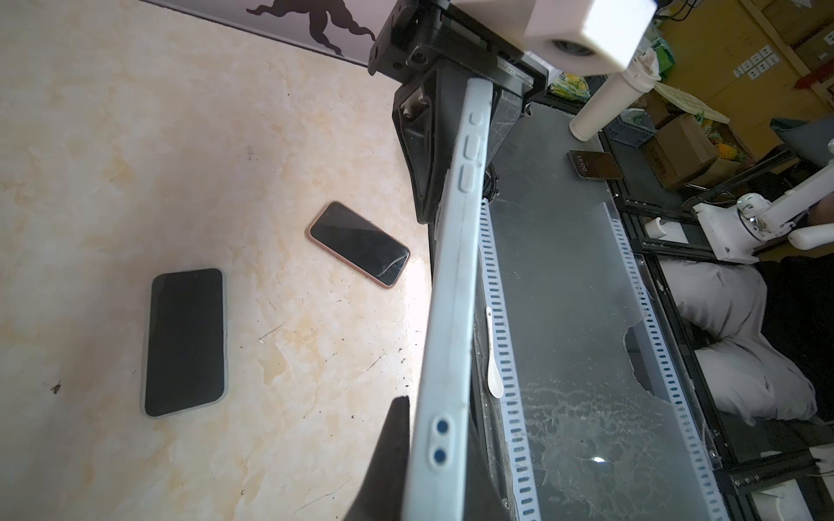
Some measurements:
Could a parallel gripper set to 15 centimetres close around the pink-edged phone? (Y/N)
Y
length the pink-edged phone please
I need it in centimeters.
I make the pink-edged phone about 15.0 centimetres.
What's the depth to the pink-edged phone (centimeters)?
The depth is 44.7 centimetres.
